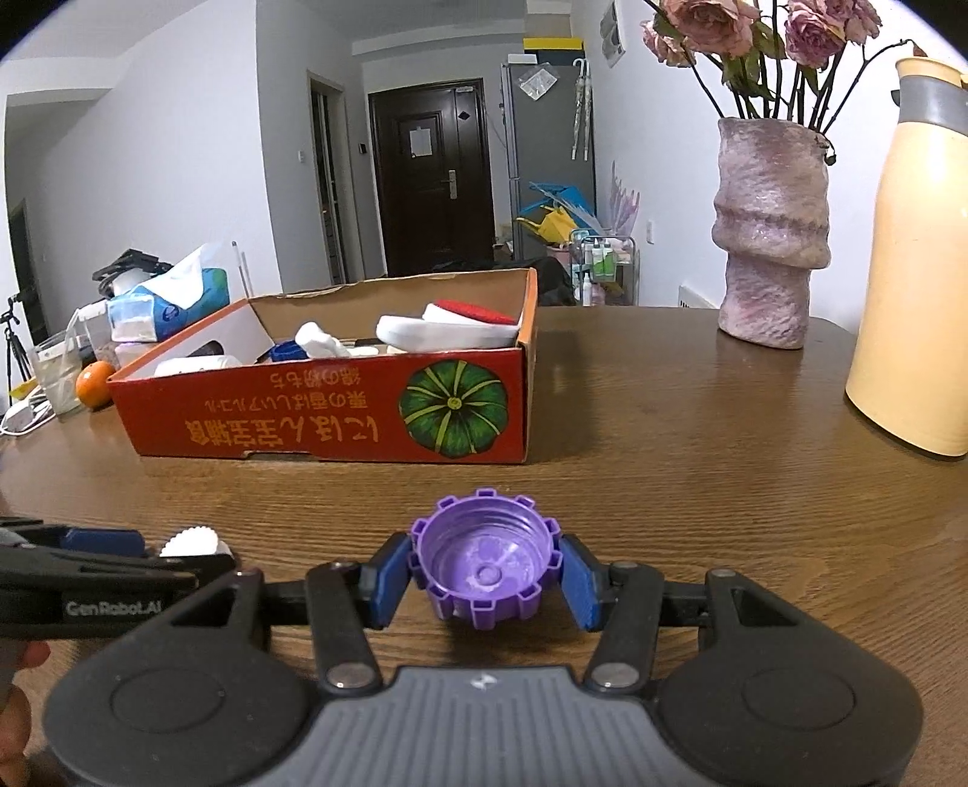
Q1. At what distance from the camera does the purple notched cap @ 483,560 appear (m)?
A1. 0.15 meters

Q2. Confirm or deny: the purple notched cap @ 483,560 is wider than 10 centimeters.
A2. No

